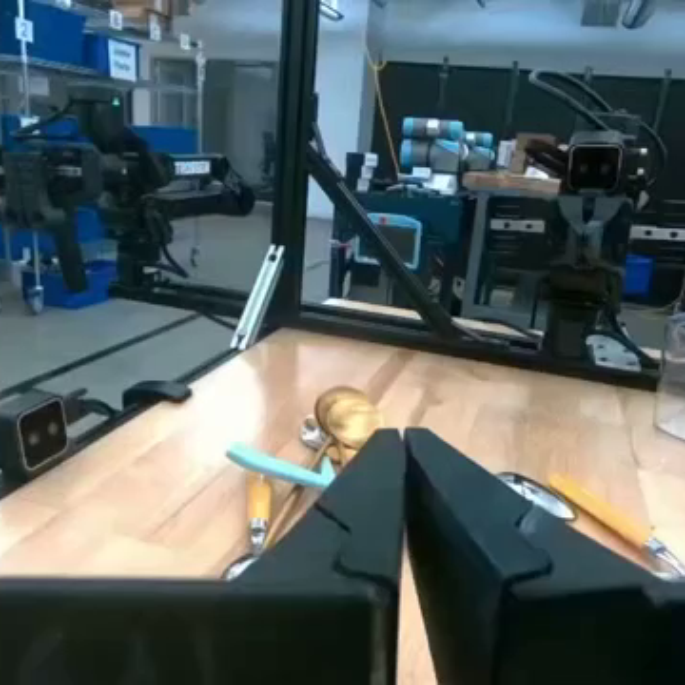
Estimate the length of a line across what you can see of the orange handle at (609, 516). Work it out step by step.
Actual size ≈ 8.0 cm
Edge pixels: (551, 479), (647, 541)
Apparent size = √((647 - 551)² + (541 - 479)²) = 114 px
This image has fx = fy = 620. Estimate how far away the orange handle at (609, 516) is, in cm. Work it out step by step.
Distance = focal length × actual size / apparent size = 620 × 8.0 / 114 = 43.5 cm
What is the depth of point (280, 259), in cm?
78.4
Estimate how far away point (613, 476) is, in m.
0.50
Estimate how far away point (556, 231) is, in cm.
55.9
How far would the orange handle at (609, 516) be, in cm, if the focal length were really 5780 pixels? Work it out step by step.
Distance = focal length × actual size / apparent size = 5780 × 8.0 / 114 = 405.6 cm
